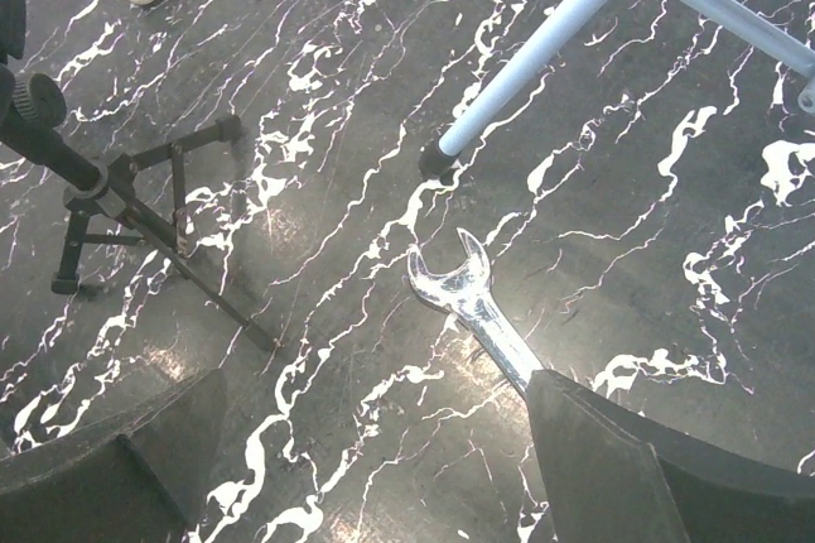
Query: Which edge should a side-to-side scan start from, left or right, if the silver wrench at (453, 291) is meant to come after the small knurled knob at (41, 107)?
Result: left
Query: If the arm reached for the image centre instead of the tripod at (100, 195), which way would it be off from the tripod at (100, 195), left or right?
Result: right
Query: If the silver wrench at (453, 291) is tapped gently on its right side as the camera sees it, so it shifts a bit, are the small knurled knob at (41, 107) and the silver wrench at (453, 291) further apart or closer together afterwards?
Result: closer together
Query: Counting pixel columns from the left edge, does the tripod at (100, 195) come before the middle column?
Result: yes
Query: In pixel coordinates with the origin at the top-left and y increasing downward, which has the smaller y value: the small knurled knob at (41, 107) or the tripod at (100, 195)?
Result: the small knurled knob
